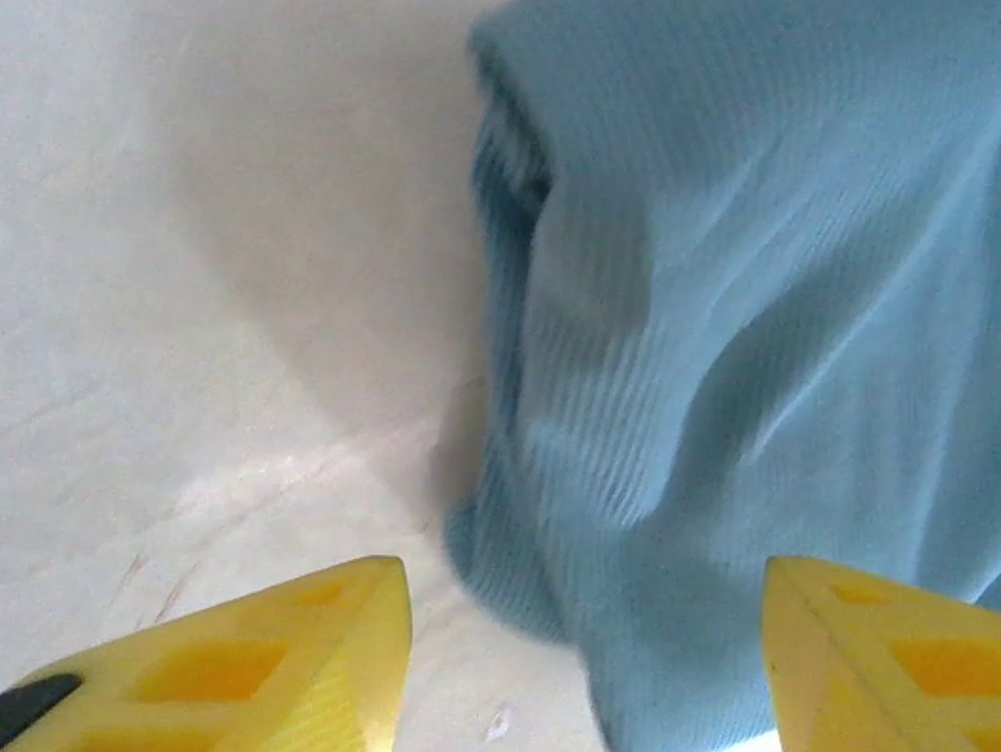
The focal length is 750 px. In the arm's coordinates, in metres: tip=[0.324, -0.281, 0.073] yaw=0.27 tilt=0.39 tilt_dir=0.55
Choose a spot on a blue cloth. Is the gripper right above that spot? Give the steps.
Blue cloth: at (837, 179)
Spot straight below the gripper: (497, 444)
Error right in the image ≈ 0.050 m
Error up in the image ≈ 0.045 m
Image right, in the arm's axes = (cos(yaw), sin(yaw)) = (cos(0.27), sin(0.27)) = (0.964, 0.267)
Image up, in the arm's axes = (-sin(yaw), cos(yaw)) = (-0.267, 0.964)
Move = error right × image right + error up × image up = 0.050 × (0.964, 0.267) + 0.045 × (-0.267, 0.964) = (0.036, 0.057) m
Target = tip + move = (0.324, -0.281) + (0.036, 0.057) = (0.360, -0.224) m
Length of the move = √(0.036² + 0.057²) = 0.067 m
Lined up (within 0.02 m)? 0.067 ≥ 0.02, so no
